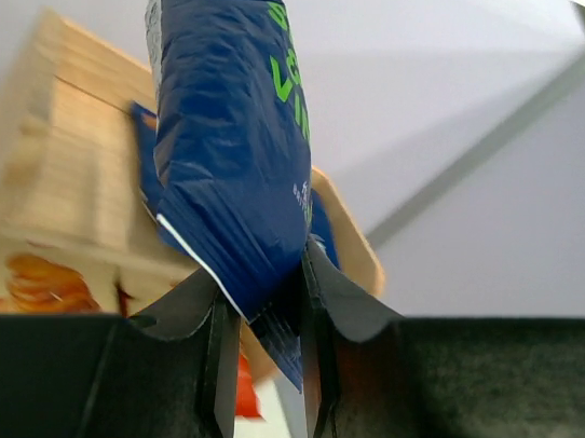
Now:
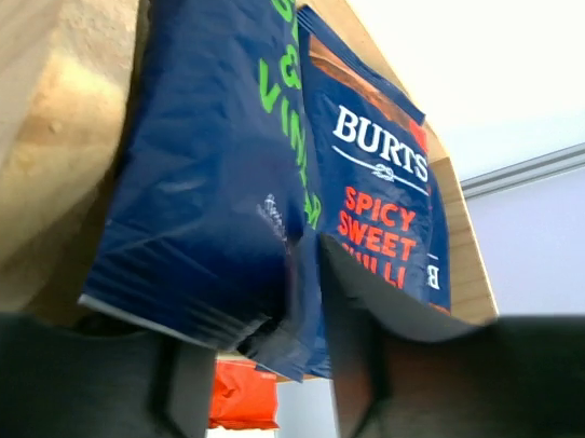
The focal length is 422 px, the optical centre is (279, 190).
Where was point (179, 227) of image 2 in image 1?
moved
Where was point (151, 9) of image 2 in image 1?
moved
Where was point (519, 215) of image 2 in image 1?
[446, 221]
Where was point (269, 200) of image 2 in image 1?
moved
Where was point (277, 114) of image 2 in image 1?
moved
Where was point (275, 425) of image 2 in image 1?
[262, 421]
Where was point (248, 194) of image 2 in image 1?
moved
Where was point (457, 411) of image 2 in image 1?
on the gripper
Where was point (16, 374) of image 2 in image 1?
on the gripper
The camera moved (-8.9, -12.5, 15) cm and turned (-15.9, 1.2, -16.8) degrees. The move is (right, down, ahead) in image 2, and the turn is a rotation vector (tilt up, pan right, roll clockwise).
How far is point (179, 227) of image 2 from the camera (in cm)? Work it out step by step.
In image 1: it moved, so can't triangulate
Depth ≈ 7.7 cm
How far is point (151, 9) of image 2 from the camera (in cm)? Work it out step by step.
In image 1: it moved, so can't triangulate
Depth ≈ 9.3 cm
